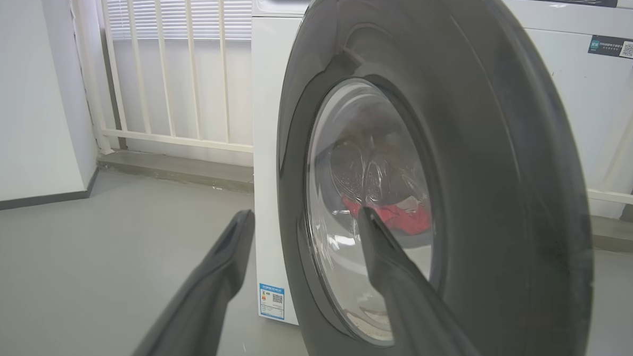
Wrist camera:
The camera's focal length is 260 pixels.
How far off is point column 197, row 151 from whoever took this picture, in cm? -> about 170.9 centimetres
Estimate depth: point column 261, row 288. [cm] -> about 64.5 centimetres
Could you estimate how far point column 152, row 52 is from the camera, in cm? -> about 145.7 centimetres
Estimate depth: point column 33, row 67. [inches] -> about 44.5 inches
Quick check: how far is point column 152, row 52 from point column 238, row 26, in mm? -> about 573 millimetres
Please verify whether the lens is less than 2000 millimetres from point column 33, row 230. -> yes
